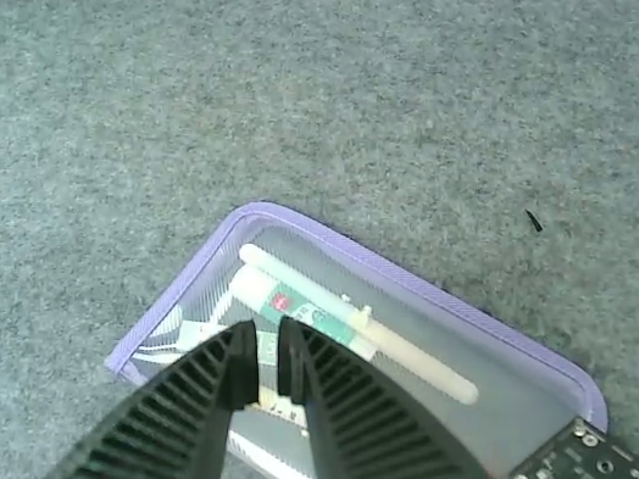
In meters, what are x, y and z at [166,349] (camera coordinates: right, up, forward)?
(-0.073, -0.052, 0.261)

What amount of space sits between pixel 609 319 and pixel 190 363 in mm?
240

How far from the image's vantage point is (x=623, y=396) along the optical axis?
277 millimetres

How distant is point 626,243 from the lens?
291 mm

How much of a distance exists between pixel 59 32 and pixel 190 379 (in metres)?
0.28

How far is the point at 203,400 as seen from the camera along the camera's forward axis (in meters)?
0.10

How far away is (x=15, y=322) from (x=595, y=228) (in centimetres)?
29.8

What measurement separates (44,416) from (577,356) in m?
0.26

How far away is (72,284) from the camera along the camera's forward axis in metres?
0.28

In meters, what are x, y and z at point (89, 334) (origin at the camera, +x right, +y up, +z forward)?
(-0.116, -0.048, 0.274)

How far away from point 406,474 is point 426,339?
18.9 cm

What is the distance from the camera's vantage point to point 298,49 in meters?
0.31

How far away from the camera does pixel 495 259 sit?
0.929 ft

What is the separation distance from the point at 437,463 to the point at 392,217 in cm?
20.8

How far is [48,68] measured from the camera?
0.31 metres

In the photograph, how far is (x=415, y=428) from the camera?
9.2 cm

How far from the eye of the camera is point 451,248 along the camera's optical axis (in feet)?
0.93

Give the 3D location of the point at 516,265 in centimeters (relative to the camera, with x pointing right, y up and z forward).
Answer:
(9.8, -1.3, 28.3)
